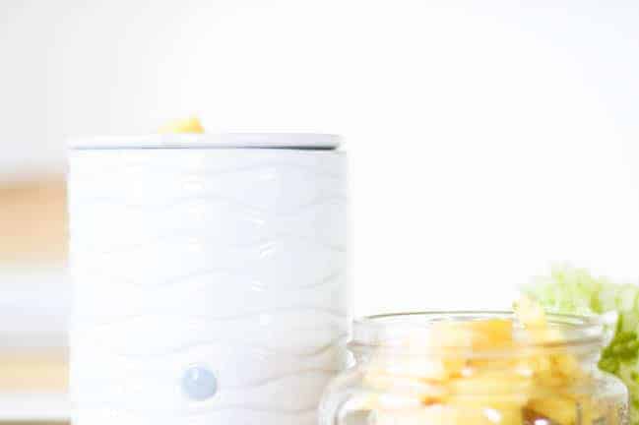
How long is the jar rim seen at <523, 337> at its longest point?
~9.8 cm
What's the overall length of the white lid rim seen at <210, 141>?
~10.6 cm
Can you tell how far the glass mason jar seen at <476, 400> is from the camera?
~63.2 cm
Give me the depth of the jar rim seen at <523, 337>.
~65.4 cm
